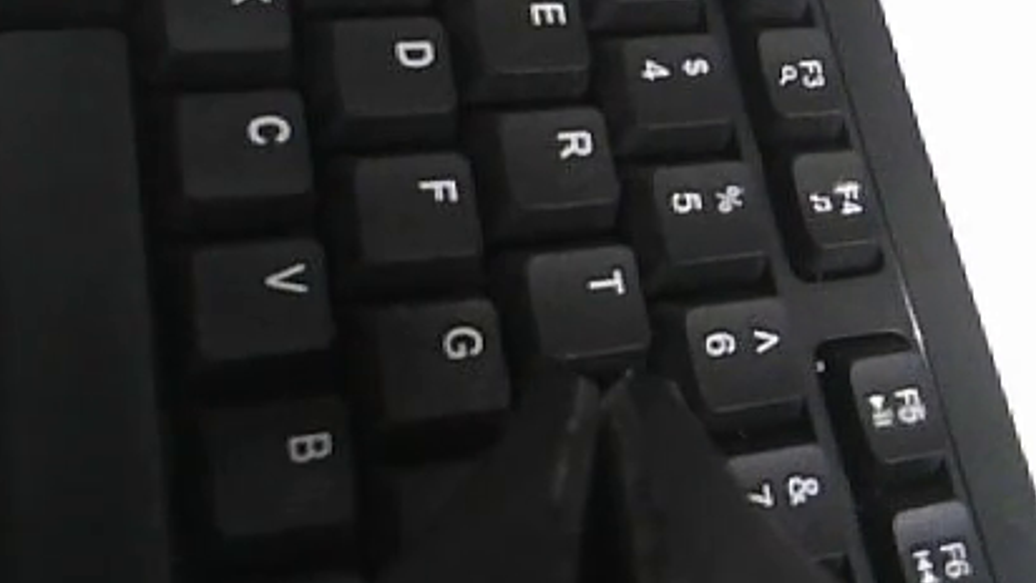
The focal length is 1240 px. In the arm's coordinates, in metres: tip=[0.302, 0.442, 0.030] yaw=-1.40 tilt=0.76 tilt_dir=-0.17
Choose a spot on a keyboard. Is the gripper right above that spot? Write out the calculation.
Keyboard: at (320, 33)
Going straight down, the gripper lands at: (542, 542)
Gap right in the image ≈ -0.028 m
Gap up in the image ≈ 0.060 m
Image right, in the arm's axes = (cos(yaw), sin(yaw)) = (cos(-1.40), sin(-1.40)) = (0.170, -0.985)
Image up, in the arm's axes = (-sin(yaw), cos(yaw)) = (0.985, 0.170)
Move = gap right · image right + gap up · image up = -0.028 · (0.170, -0.985) + 0.060 · (0.985, 0.170) = (0.054, 0.038) m
Target = tip + move = (0.302, 0.442) + (0.054, 0.038) = (0.356, 0.480) m
Distance to move = √(0.054² + 0.038²) = 0.066 m
Lined up (within 0.02 m)? 0.066 ≥ 0.02, so no
